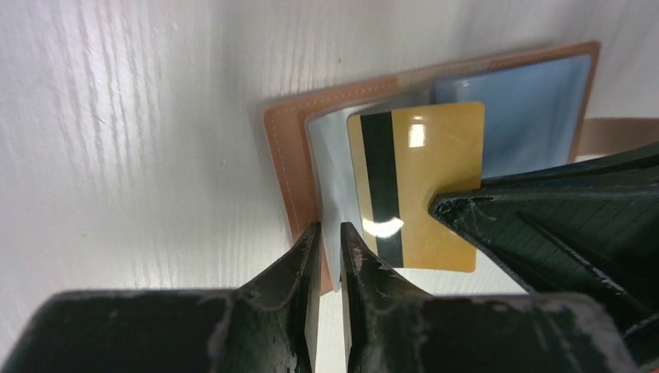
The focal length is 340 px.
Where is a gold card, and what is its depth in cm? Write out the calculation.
Pixel: (415, 144)
Edge pixels: (357, 187), (479, 187)
Size in pixels = 479 - 357 = 122 px
Actual size ~ 5.4 cm
Depth = focal length * actual size / size in pixels = 340 * 5.4 / 122 = 15.0 cm
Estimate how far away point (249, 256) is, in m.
0.157
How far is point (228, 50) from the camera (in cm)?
11.5
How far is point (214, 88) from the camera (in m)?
0.119
